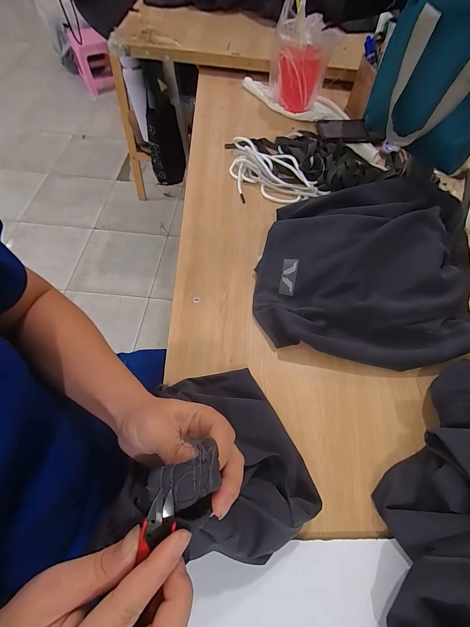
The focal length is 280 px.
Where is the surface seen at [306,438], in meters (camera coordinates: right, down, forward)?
(0.100, 0.174, 0.354)

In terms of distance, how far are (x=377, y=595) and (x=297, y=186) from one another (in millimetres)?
665

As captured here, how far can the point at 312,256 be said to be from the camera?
0.438 m

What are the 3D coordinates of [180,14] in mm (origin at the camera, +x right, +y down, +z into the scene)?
(-145, -851, 931)

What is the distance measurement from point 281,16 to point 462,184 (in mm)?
535

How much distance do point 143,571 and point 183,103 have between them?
136.8 centimetres

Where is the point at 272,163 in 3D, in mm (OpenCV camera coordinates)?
(89, -312, 633)

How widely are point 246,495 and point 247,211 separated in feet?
1.650

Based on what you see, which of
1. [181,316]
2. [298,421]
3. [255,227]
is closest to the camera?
[298,421]

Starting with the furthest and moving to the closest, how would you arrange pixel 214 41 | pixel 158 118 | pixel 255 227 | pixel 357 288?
pixel 158 118 > pixel 214 41 > pixel 255 227 > pixel 357 288

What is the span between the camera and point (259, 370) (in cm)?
40.6

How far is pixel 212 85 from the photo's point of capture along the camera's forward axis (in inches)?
33.26

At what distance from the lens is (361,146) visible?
684 mm

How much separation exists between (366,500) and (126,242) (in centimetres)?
158.6

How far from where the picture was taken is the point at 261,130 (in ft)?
2.457

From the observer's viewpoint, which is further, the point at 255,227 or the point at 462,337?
the point at 255,227

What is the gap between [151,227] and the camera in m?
1.664

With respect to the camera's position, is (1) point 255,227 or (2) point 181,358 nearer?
(2) point 181,358

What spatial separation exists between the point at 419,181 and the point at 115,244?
4.827 ft

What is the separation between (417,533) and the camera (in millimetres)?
264

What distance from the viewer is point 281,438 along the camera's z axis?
1.099ft

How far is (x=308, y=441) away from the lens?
351mm

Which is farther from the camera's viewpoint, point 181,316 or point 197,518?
point 181,316
